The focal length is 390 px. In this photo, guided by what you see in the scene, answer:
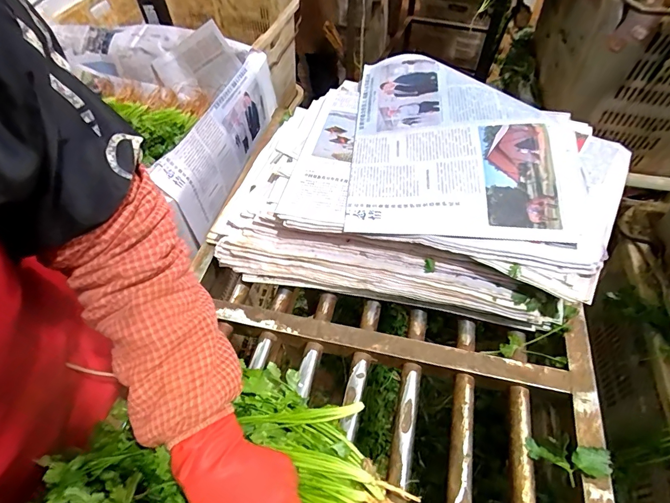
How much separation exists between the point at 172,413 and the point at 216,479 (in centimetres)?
6.1

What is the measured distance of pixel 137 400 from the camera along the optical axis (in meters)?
0.314

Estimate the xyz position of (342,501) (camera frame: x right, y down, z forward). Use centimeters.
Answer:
(0.6, 21.9, 34.2)

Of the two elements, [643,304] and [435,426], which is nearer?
[643,304]

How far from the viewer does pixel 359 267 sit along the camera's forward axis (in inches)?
18.64

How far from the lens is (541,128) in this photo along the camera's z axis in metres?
0.473

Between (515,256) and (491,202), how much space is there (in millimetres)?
69

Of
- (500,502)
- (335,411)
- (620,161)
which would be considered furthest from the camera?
(500,502)

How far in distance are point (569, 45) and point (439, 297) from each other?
2.026ft

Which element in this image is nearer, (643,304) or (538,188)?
(538,188)

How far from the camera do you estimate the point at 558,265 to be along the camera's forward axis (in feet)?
1.355

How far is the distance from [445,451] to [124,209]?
99.3 cm

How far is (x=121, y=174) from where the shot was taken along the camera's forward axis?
0.987 ft

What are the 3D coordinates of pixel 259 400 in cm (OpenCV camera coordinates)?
(-7.5, 14.8, 38.9)

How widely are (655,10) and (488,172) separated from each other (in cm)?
31.4

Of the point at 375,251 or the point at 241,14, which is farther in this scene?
the point at 241,14

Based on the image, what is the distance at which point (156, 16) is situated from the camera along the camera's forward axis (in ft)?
2.963

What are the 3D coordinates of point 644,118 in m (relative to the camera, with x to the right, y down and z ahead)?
(0.530, -0.228, 0.669)

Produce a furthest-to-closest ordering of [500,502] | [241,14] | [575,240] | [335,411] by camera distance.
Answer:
[241,14], [500,502], [575,240], [335,411]

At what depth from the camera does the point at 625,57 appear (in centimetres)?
59.6

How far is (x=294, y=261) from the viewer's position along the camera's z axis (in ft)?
1.611

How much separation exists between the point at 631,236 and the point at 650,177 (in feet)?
0.837

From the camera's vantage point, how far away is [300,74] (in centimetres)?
186.0
